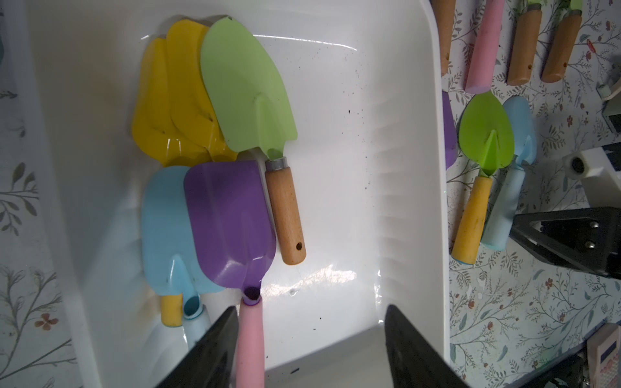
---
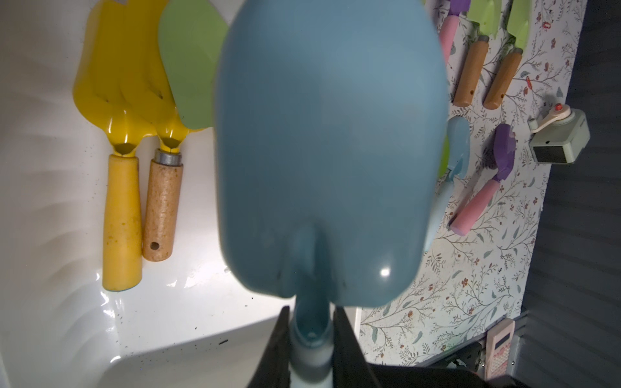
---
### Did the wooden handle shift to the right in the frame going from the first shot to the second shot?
no

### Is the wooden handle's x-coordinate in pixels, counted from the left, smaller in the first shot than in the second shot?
no

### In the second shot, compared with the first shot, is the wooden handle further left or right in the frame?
left

